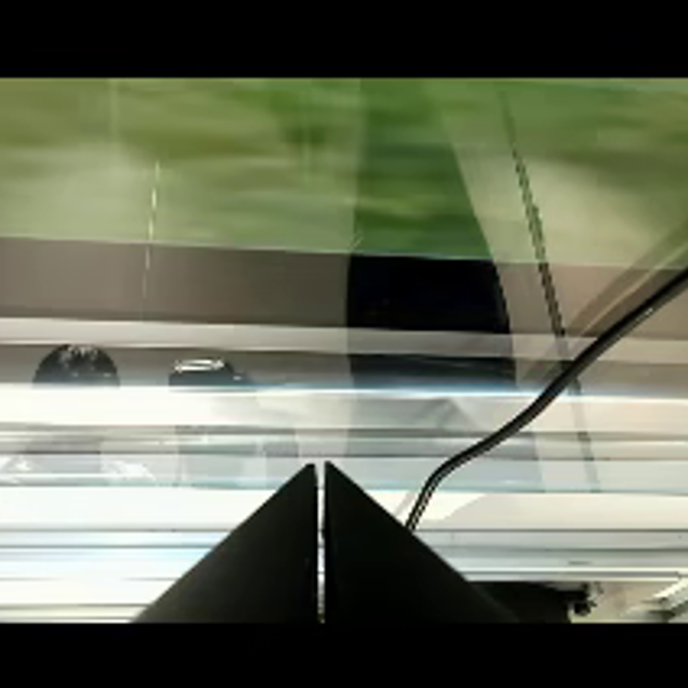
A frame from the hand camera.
Q1. What's the depth of point [556, 527] in this frame? Roughly is fine. Write numbers in words.
A1. fifty centimetres

Q2. depth of point [173, 267]
Roughly is fine. Write numbers in words.
A2. thirty-two centimetres

Q3. Point [417, 258] is how far from the camera? Roughly is fine. Write numbers in words.
A3. thirty-three centimetres

Q4. Is point [332, 452] or is point [34, 391] the farther one from the camera?
A4. point [332, 452]

Q5. Distance, point [556, 527] to point [332, 452]? Roughly is fine. Write numbers in words.
A5. eighteen centimetres

Q6. Tell me the distance from the viewpoint to point [387, 209]. Roughly is fine. Write numbers in words.
A6. thirty centimetres

Q7. What distance separates point [430, 478] from the camera? Roughly is fine. Write numbers in words.
A7. forty-two centimetres

